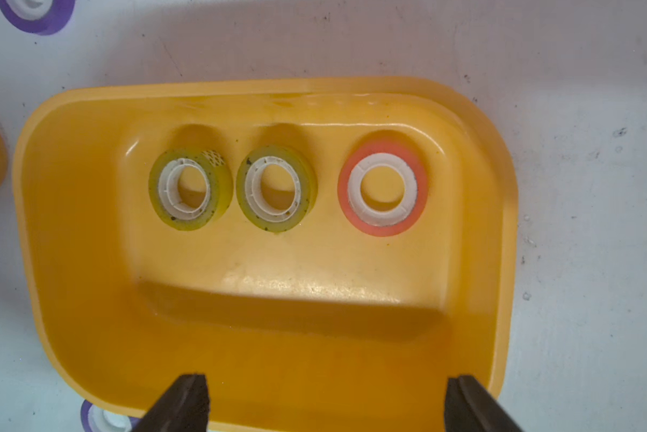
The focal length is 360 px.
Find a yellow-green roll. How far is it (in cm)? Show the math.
Position in the image: (273, 220)
Edge pixels: (236, 189), (316, 189)
Size in pixels = 316 − 236 = 80 px
True size ≈ 4.8 cm
Distance from the camera = focal length × true size ÷ size in pixels = 360 × 4.8 ÷ 80 = 21.6 cm
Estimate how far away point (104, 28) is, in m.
0.233
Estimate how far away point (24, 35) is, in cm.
24.4
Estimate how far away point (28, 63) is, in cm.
24.7
